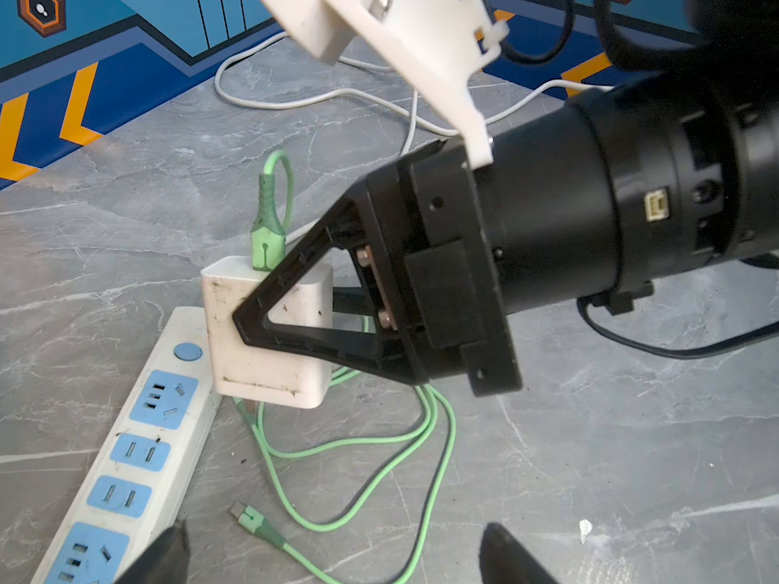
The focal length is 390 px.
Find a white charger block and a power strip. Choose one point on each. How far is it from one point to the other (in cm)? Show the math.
White charger block: pixel (276, 377), depth ≈ 17.3 cm
Power strip: pixel (126, 502), depth ≈ 21.6 cm
Difference across the image ≈ 11.4 cm
Depth difference = 21.6 - 17.3 = 4.3 cm
Straight-line distance = √(difference across the image² + depth difference²) = √(11.4² + 4.3²) = 12.2 cm
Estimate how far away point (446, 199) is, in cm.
9.3
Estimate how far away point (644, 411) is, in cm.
27.9
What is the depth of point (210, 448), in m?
0.261
